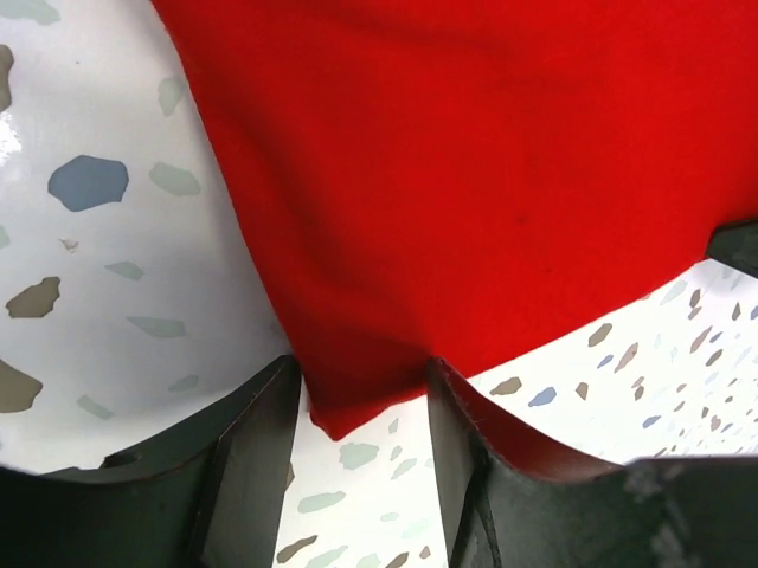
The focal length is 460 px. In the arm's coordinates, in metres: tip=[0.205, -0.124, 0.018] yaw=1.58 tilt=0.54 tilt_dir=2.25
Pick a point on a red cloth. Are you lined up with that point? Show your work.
Red cloth: pixel (464, 178)
Spot straight below the gripper: (358, 359)
Gap right in the image ≈ 0.038 m
Gap up in the image ≈ 0.055 m
Image right, in the arm's axes = (cos(yaw), sin(yaw)) = (cos(1.58), sin(1.58)) = (-0.009, 1.000)
Image up, in the arm's axes = (-sin(yaw), cos(yaw)) = (-1.000, -0.009)
Move = gap right · image right + gap up · image up = 0.038 · (-0.009, 1.000) + 0.055 · (-1.000, -0.009) = (-0.055, 0.038) m
Goal = tip + move = (0.205, -0.124) + (-0.055, 0.038) = (0.150, -0.086) m
Distance to move = √((-0.055)² + 0.038²) = 0.067 m
Lined up (within 0.02 m)? 0.067 ≥ 0.02, so no
